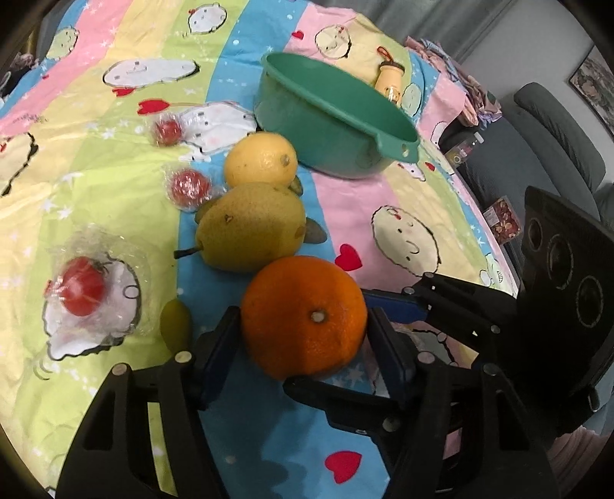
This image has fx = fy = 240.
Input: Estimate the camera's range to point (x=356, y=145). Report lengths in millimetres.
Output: 183 millimetres, roughly.
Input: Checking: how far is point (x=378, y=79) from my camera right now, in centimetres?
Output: Roughly 43.6 centimetres from the viewpoint.
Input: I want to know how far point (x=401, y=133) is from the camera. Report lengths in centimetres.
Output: Roughly 26.8 centimetres.
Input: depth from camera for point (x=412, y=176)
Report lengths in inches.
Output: 13.5 inches or so.
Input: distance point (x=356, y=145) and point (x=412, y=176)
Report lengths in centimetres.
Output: Around 20.8 centimetres.
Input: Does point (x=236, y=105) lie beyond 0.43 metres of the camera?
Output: Nope.
